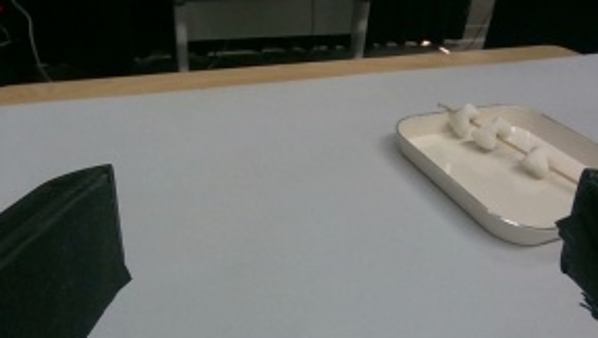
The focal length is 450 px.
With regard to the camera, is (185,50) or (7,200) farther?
(185,50)

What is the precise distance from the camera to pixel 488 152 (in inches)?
14.49

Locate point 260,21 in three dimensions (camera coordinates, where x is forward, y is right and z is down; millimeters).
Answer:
(1800, -154, -590)

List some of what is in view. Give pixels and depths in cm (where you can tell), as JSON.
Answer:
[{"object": "thin wooden skewer", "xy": [503, 137], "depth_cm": 38.5}, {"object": "white square tray", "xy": [449, 175]}]

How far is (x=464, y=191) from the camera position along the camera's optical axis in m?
0.289

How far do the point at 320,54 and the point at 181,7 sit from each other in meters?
0.863

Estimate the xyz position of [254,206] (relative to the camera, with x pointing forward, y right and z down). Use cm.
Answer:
(29.2, -2.9, 2.4)

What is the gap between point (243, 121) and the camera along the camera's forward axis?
390 mm

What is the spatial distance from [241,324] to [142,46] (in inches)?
71.29

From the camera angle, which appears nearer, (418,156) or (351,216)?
(351,216)

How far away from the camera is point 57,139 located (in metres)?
0.345

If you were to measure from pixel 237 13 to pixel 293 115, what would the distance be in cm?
147.7

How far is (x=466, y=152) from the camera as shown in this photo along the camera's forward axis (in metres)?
0.365

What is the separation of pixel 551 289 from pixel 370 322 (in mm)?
107

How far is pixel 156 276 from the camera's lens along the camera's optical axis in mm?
237

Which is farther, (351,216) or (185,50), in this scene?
(185,50)

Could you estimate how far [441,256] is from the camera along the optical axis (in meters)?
0.264

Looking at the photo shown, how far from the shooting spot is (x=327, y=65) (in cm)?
57.6
